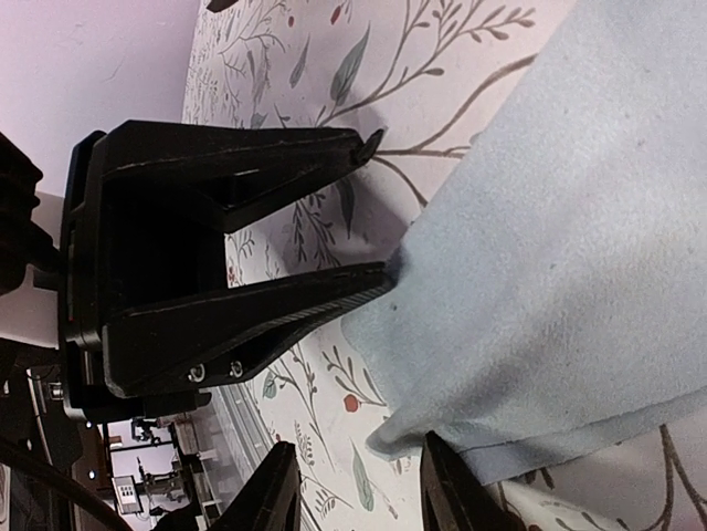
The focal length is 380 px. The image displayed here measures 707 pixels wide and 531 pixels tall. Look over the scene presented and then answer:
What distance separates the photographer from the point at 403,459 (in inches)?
4.25

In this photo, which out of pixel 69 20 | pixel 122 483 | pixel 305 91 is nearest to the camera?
pixel 305 91

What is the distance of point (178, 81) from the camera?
545 millimetres

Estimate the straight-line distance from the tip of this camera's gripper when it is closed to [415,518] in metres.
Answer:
0.038

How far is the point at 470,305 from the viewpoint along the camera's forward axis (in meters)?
0.082

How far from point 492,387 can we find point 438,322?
0.073ft

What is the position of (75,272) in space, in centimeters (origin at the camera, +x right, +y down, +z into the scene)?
(-8.5, 0.3, 9.3)

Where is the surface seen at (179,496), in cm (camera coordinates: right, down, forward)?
(-145.4, 192.1, 247.3)

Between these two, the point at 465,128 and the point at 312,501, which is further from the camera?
the point at 312,501

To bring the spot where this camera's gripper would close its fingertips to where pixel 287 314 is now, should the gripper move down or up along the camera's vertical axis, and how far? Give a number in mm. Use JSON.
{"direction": "up", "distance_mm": 40}

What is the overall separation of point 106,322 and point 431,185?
0.096 metres

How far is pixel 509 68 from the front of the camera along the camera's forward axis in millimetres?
69

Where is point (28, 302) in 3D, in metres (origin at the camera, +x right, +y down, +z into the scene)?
(-0.101, 0.012, 0.085)

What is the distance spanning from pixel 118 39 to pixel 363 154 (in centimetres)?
62.0

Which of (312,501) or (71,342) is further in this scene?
(312,501)

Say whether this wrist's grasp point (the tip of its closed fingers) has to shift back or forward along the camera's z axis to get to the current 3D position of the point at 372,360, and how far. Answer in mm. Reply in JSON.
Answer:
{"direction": "forward", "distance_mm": 23}

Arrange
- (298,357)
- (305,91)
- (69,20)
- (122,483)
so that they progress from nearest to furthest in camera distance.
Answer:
(305,91), (298,357), (69,20), (122,483)

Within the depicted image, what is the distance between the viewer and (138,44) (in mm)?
480

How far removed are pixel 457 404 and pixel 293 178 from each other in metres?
0.087

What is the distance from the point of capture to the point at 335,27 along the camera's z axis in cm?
12.6

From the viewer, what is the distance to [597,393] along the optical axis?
5.5 centimetres

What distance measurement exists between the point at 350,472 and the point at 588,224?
130 millimetres

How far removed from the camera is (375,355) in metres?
0.115

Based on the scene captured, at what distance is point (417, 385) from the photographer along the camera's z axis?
0.322 ft

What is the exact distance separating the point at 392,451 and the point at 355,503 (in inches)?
1.98

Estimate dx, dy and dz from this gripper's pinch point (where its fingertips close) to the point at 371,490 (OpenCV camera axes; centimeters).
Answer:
(0.5, 3.3, 3.1)

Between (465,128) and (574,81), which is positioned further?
(465,128)
